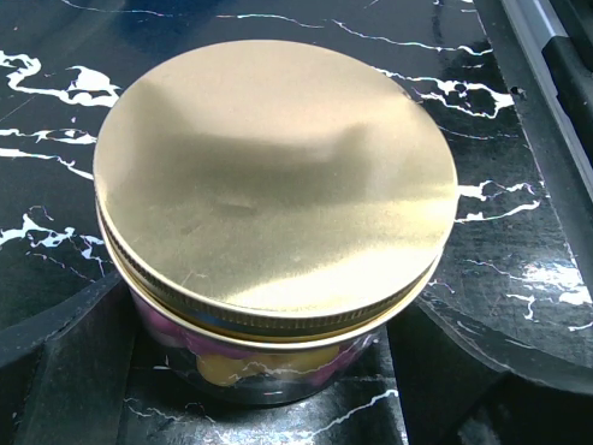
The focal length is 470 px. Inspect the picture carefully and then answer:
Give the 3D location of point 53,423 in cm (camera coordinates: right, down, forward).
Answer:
(-4.5, 3.7, 8.3)

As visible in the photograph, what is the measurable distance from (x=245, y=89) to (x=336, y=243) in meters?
0.046

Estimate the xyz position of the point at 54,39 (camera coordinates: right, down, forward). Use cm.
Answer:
(-11.0, -8.4, 20.7)

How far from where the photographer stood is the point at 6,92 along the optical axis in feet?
0.610

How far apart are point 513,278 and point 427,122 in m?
0.096

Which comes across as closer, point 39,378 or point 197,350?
point 39,378

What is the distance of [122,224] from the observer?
89 millimetres

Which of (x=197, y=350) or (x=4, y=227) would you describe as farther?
(x=4, y=227)

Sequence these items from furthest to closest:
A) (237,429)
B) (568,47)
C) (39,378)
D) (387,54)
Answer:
(568,47)
(387,54)
(237,429)
(39,378)

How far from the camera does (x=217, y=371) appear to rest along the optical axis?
11.5 centimetres

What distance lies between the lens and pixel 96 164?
0.315 ft

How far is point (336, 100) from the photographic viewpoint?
114 mm

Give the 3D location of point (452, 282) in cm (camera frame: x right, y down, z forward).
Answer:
(5.7, 2.2, 17.6)

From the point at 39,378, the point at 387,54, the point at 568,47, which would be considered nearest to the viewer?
the point at 39,378

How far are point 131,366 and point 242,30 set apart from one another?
169 mm

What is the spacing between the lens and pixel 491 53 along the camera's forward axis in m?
0.256

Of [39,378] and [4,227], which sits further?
[4,227]

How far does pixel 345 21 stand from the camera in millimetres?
251

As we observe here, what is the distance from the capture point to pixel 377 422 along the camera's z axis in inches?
5.66

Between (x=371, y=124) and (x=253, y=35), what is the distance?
14.5 cm

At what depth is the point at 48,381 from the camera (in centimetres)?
8.1

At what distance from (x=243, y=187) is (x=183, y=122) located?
23mm

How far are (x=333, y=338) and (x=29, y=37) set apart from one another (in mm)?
200
